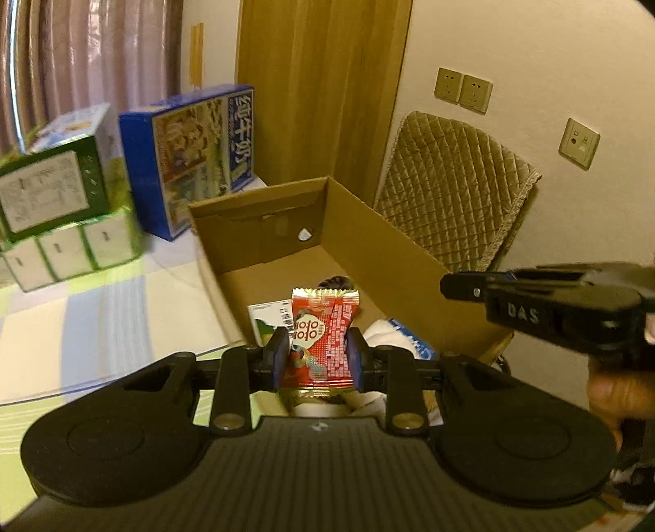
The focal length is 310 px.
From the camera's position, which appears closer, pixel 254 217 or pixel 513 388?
pixel 513 388

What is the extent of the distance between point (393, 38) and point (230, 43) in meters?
0.46

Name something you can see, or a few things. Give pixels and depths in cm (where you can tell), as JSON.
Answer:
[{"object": "quilted cover", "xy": [450, 196], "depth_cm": 71.9}, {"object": "open cardboard box", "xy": [369, 245], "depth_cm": 40.9}, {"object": "checked tablecloth", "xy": [102, 311], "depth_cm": 35.8}, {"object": "blue milk case", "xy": [193, 155], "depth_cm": 47.0}, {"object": "red snack packet", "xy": [324, 319], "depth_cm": 16.1}, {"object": "dark scrunchie", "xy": [338, 282]}]

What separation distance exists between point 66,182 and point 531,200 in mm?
909

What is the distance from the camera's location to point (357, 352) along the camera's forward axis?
120mm

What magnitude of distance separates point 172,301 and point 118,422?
15.12 inches

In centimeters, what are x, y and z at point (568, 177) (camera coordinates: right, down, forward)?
(54.9, -18.3, 49.1)

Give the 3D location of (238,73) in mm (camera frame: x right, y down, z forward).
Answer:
(-177, -405, 560)

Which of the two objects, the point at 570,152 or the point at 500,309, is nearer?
the point at 500,309

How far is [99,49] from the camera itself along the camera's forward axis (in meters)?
0.78

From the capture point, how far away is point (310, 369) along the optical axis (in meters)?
0.15

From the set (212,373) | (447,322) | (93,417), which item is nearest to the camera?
(93,417)

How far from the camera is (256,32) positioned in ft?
1.69

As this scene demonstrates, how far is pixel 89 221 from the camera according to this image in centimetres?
36.3

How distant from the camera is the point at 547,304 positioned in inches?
3.98

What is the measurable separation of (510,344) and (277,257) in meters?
0.71

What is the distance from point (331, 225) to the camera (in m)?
0.48

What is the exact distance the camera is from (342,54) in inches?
25.76
